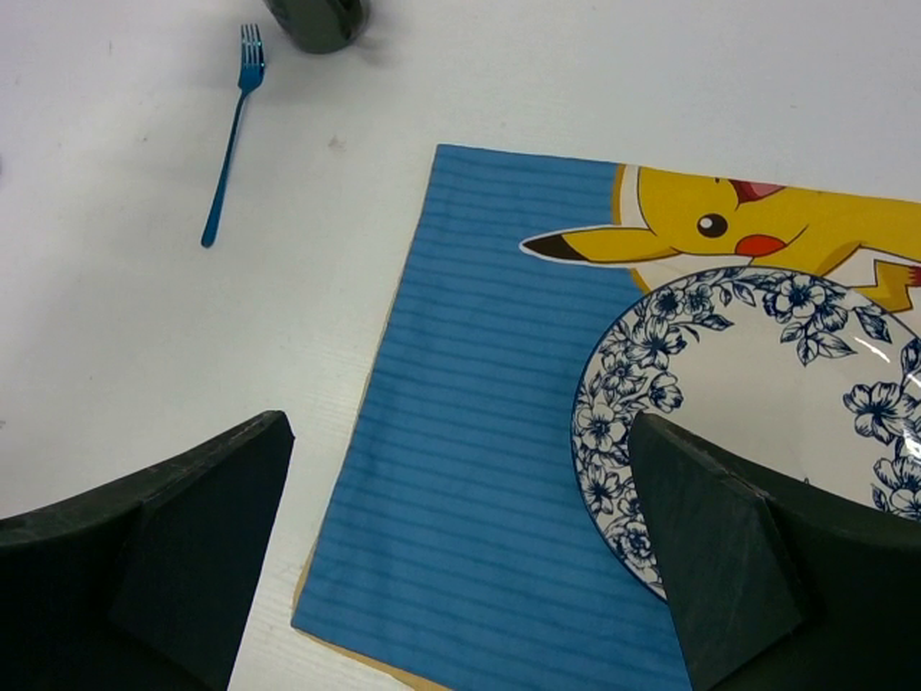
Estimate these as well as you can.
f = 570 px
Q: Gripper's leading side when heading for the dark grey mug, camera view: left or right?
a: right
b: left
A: b
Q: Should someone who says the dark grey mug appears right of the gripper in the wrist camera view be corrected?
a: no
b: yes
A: b
